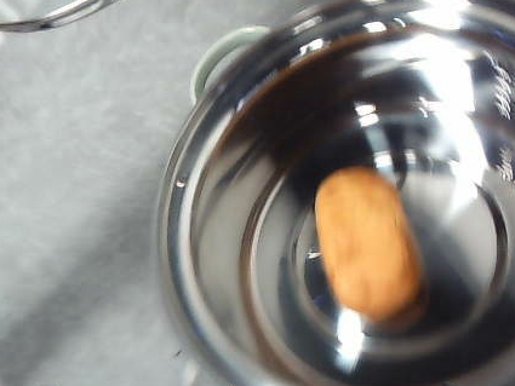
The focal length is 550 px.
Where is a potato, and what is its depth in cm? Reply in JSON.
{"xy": [368, 241], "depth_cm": 29.6}
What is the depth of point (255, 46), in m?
0.315
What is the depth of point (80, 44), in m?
0.607
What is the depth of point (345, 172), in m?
0.327
